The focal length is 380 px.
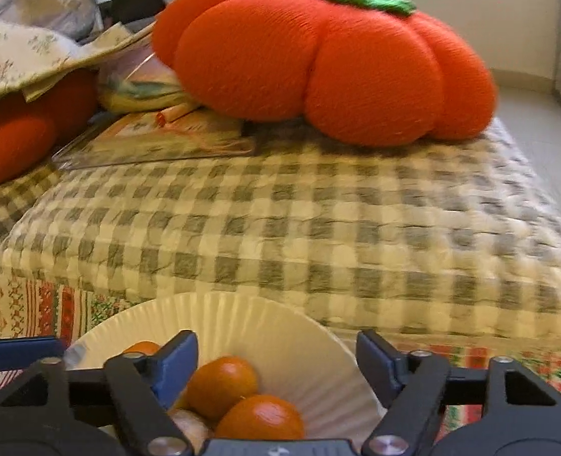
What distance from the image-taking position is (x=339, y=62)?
267mm

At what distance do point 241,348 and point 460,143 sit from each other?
0.904 ft

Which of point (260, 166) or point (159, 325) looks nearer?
point (159, 325)

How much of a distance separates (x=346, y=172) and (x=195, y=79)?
0.494 feet

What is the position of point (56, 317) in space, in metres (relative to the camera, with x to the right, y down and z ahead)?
(-0.195, 0.075, 0.278)

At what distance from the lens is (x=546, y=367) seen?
19.1 cm

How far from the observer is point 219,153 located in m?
0.350

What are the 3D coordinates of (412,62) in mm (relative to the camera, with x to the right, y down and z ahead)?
(104, -132, 264)

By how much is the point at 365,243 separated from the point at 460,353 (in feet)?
0.314

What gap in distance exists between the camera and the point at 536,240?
220 millimetres

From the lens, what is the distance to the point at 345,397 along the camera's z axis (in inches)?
6.90

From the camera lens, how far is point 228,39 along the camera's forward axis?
0.274 metres

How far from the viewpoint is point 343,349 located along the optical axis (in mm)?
192

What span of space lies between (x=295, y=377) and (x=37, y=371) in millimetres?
148

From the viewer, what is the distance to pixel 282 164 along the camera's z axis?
31.8 cm

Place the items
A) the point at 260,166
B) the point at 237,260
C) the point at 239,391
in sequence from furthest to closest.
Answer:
the point at 260,166 → the point at 237,260 → the point at 239,391

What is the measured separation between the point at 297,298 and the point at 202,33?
228 millimetres

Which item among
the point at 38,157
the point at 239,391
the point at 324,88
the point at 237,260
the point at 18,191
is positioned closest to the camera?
the point at 239,391

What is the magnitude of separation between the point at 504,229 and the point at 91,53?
0.481 meters

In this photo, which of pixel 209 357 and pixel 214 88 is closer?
pixel 209 357

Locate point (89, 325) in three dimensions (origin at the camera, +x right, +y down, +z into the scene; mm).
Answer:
(-155, 77, 270)

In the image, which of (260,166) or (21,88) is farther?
(21,88)

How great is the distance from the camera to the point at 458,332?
21.0cm
